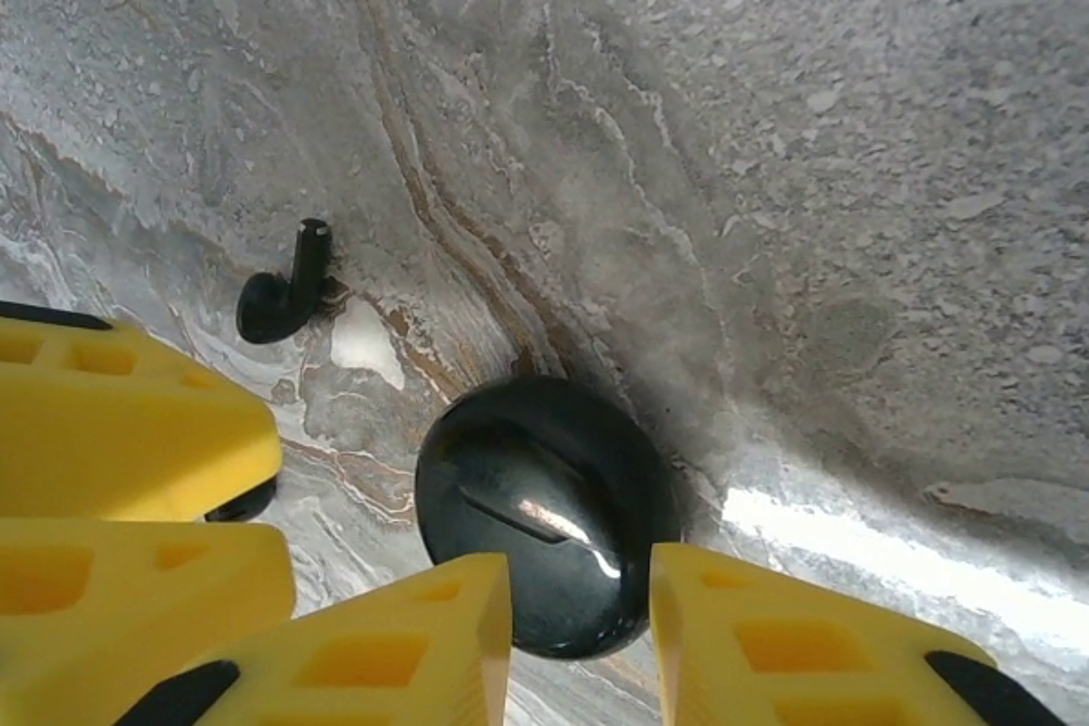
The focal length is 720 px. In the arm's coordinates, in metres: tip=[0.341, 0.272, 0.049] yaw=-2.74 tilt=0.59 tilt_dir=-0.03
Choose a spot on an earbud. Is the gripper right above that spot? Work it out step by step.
Earbud: at (273, 308)
Going straight down, the gripper lands at: (643, 517)
Error right in the picture ≈ -0.091 m
Error up in the picture ≈ 0.022 m
Picture right, in the arm's axes = (cos(yaw), sin(yaw)) = (cos(-2.74), sin(-2.74)) = (-0.920, -0.391)
Picture up, in the arm's axes = (-sin(yaw), cos(yaw)) = (0.391, -0.920)
Move = error right × picture right + error up × picture up = -0.091 × (-0.920, -0.391) + 0.022 × (0.391, -0.920) = (0.092, 0.015) m
Target = tip + move = (0.341, 0.272) + (0.092, 0.015) = (0.433, 0.287) m
Distance to move = √(0.092² + 0.015²) = 0.093 m
Lined up (within 0.02 m)? 0.093 ≥ 0.02, so no
